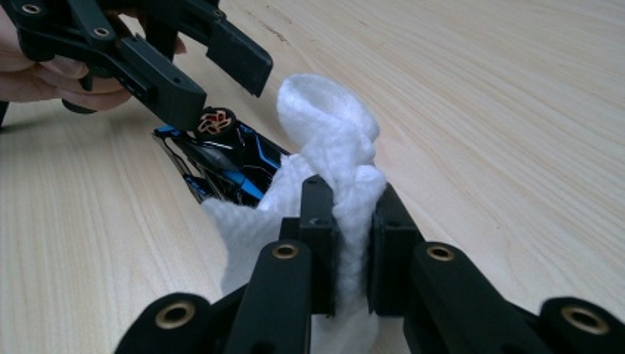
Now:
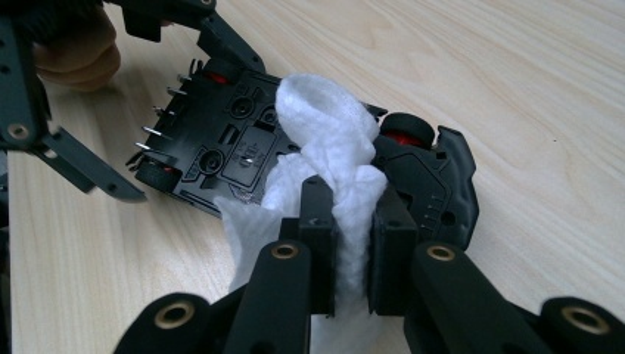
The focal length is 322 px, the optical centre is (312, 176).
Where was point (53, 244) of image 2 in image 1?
[46, 311]
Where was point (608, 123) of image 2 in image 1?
[538, 214]
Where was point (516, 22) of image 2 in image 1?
[469, 118]
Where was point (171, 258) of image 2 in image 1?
hidden
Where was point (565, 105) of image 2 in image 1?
[506, 196]
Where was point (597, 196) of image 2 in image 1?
[530, 280]
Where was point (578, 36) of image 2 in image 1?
[516, 135]
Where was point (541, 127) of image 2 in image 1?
[488, 215]
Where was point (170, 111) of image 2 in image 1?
moved
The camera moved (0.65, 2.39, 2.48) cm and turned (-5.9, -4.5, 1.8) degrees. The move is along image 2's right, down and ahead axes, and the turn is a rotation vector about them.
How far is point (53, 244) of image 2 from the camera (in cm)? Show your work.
In image 1: (46, 311)
Lens distortion: small
With the camera's turn undone = (46, 311) rotated by (5.9, 4.5, -1.8) degrees = (98, 274)
Parallax in x = 98 − 53 = 45 px
Pixels from centre = 98 − 312 = -214 px
Depth = (focal length × move right − pixels from centre × move ahead) / parallax = (322 × 0.65 − (-214) × 2.48) / 45 = (209.3 − (-530.72)) / 45 = 740.02 / 45 = 16.4 cm
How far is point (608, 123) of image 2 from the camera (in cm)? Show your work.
In image 1: (538, 214)
Lens distortion: small
With the camera's turn undone = (538, 214) rotated by (5.9, 4.5, -1.8) degrees = (577, 174)
Parallax in y = 174 − 123 = 51 px
Pixels from centre = 174 − 176 = -2 px
Depth = (focal length × move down − pixels from centre × move ahead) / parallax = (322 × 2.39 − (-2) × 2.48) / 51 = (769.58 − (-4.96)) / 51 = 774.54 / 51 = 15.2 cm
